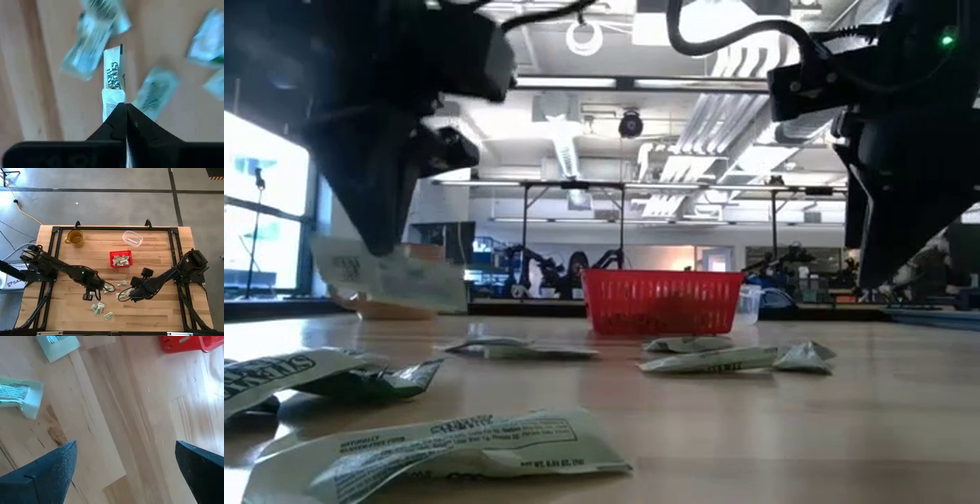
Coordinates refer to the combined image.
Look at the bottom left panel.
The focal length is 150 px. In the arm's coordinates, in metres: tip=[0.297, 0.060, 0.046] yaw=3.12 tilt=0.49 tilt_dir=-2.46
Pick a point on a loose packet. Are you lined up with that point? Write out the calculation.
Loose packet: at (0, 393)
Going straight down, the gripper lands at: (102, 435)
Error right in the picture ≈ -0.089 m
Error up in the picture ≈ 0.039 m
Picture right, in the arm's axes = (cos(yaw), sin(yaw)) = (cos(3.12), sin(3.12)) = (-1.000, 0.022)
Picture up, in the arm's axes = (-sin(yaw), cos(yaw)) = (-0.022, -1.000)
Move = error right × picture right + error up × picture up = -0.089 × (-1.000, 0.022) + 0.039 × (-0.022, -1.000) = (0.088, -0.041) m
Goal = tip + move = (0.297, 0.060) + (0.088, -0.041) = (0.385, 0.019) m
Length of the move = √(0.088² + (-0.041)²) = 0.097 m
Lined up (within 0.02 m)? 0.097 ≥ 0.02, so no
